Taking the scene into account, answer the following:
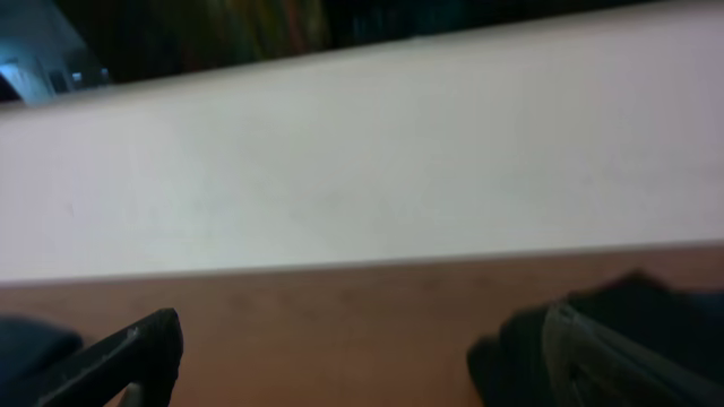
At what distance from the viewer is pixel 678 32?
1.634 ft

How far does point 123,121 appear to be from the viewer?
64.5 cm

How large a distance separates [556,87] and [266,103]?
44.9 cm

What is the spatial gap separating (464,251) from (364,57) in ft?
1.219

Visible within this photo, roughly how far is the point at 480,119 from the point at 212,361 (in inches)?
20.83

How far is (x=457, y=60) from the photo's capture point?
0.544 metres

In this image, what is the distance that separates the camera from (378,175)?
0.623m

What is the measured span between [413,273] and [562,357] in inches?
21.94

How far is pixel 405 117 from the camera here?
22.92 inches

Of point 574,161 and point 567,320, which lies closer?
point 567,320

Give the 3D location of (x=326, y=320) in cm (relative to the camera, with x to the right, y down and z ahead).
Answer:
(-4.9, 17.9, 55.2)

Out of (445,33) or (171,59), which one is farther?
(171,59)

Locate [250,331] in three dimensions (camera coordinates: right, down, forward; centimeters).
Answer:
(-16.3, 19.6, 55.2)

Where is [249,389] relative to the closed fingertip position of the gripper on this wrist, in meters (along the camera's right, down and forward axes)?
(-0.135, 0.197, 0.357)

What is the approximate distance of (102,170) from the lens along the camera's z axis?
0.686m

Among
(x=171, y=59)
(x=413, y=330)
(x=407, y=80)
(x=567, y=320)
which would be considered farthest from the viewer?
(x=171, y=59)

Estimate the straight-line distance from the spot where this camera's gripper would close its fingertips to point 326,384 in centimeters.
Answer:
39.4

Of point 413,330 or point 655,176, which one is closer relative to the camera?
point 413,330

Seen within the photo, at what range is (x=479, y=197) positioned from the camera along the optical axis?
24.26 inches

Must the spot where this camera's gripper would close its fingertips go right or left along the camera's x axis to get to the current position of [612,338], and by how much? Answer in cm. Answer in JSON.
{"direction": "right", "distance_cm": 5.1}

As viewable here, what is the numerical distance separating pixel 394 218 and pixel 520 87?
28.8 cm

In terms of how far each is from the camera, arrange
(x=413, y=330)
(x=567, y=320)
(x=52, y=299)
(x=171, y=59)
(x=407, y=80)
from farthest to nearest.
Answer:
1. (x=52, y=299)
2. (x=171, y=59)
3. (x=407, y=80)
4. (x=413, y=330)
5. (x=567, y=320)

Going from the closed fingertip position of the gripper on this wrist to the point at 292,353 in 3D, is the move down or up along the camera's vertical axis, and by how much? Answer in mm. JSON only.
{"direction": "down", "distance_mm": 172}

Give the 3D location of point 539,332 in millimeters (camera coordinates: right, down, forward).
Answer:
(208, 151, 420)

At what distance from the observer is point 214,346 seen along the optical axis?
0.534 m

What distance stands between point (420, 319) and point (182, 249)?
49.1cm

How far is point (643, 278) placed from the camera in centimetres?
45.5
